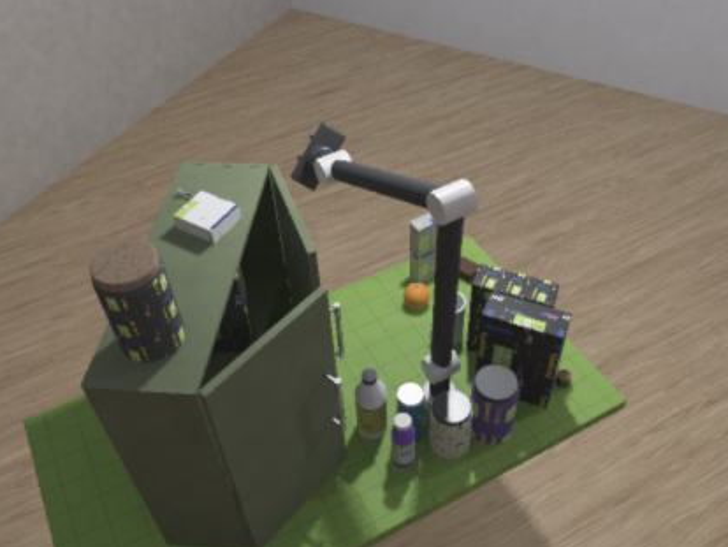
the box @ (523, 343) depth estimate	4 feet
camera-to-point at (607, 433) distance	8 feet
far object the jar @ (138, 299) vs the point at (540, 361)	The point at (540, 361)
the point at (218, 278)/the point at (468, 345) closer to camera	The point at (218, 278)
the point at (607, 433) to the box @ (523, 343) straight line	4 feet
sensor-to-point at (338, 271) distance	10 feet
